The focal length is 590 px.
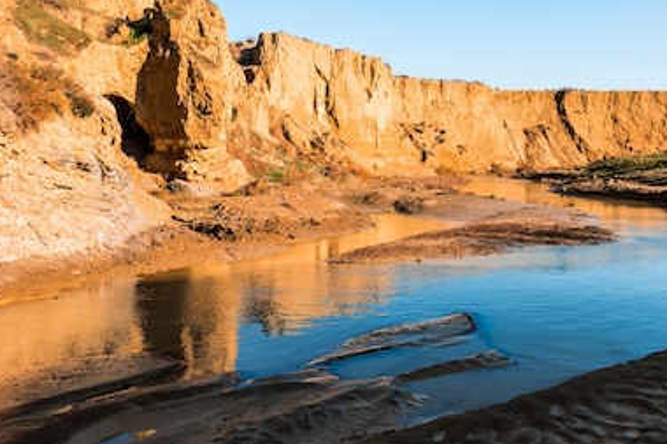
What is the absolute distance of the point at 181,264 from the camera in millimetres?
16447

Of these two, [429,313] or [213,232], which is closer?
[429,313]

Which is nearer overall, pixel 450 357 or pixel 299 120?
pixel 450 357

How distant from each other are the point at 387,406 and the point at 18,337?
6.76 m

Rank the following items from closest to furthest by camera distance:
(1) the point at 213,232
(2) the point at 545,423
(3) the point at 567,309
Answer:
(2) the point at 545,423 < (3) the point at 567,309 < (1) the point at 213,232

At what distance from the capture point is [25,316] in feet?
38.0

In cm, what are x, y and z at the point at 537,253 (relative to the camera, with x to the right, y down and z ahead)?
(647, 98, 1832)

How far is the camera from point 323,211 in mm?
25358

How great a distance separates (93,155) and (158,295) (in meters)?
5.72

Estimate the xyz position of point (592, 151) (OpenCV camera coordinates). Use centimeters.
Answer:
(3503, -951, 7695)

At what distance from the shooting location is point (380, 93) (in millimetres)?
59071

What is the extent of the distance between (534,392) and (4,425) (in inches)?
236

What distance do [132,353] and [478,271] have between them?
9294 mm

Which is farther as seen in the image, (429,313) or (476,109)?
(476,109)

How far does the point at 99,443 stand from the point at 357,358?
3.76 m

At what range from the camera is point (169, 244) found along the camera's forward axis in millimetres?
17467

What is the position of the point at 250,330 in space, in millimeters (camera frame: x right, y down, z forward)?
(-1458, 1904, 10694)

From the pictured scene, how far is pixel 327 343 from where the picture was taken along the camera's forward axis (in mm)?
9941

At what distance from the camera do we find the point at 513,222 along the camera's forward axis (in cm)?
2464

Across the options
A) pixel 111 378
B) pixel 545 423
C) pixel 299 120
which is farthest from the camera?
pixel 299 120

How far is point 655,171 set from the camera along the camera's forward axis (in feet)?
156

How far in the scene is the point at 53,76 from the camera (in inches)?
675

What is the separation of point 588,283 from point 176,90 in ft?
60.5
